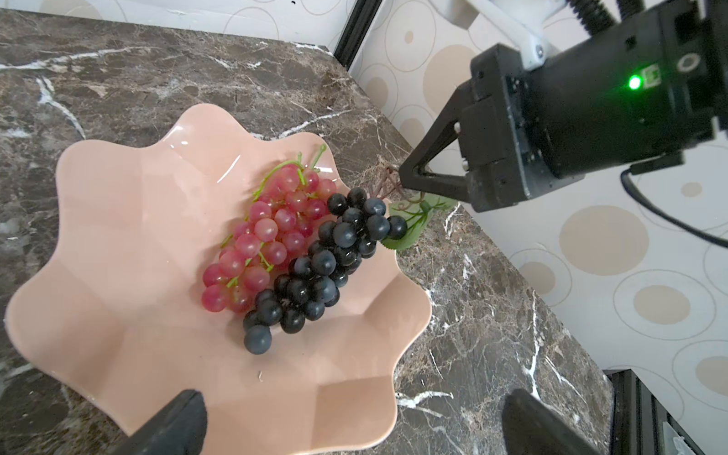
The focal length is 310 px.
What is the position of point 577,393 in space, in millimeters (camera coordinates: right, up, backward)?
(272, -199, -397)

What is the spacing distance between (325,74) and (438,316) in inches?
16.15

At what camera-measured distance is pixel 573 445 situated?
0.07m

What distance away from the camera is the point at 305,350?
0.23 m

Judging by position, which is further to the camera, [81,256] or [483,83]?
[81,256]

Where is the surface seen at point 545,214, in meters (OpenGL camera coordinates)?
(0.296, 0.019, -0.512)

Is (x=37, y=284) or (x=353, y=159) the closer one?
(x=37, y=284)

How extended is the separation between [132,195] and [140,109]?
0.14m

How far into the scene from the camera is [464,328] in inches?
14.00

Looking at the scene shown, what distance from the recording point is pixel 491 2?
0.527ft

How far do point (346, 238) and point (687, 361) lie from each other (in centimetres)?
55.7

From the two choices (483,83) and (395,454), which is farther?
(395,454)

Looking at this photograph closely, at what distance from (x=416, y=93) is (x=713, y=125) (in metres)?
0.51

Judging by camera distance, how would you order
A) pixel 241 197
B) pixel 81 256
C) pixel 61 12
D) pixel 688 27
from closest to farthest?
pixel 688 27, pixel 81 256, pixel 241 197, pixel 61 12

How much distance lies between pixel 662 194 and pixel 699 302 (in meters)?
0.15

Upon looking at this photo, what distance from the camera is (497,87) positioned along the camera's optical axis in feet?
0.44

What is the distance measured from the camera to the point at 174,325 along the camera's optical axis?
0.638 feet

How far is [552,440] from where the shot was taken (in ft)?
0.24

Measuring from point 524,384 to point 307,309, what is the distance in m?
0.28

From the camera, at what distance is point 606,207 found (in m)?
0.46

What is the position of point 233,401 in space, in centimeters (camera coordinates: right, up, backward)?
(-7.9, -9.8, -18.0)

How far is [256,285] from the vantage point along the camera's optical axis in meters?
0.23

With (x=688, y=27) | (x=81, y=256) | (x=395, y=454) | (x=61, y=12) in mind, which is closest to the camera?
(x=688, y=27)
